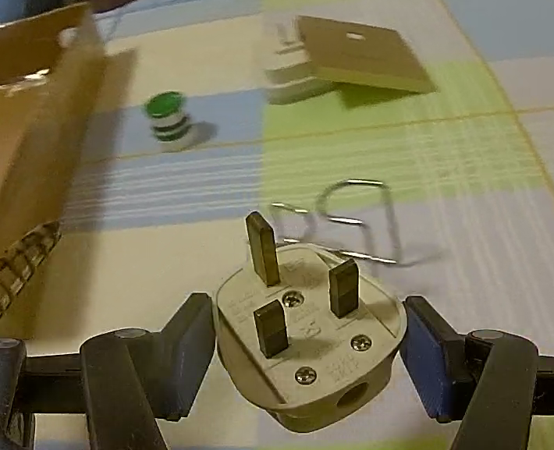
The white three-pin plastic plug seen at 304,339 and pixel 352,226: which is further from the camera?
pixel 352,226
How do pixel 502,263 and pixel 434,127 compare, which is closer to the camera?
pixel 502,263
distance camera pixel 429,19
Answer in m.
0.484 meters
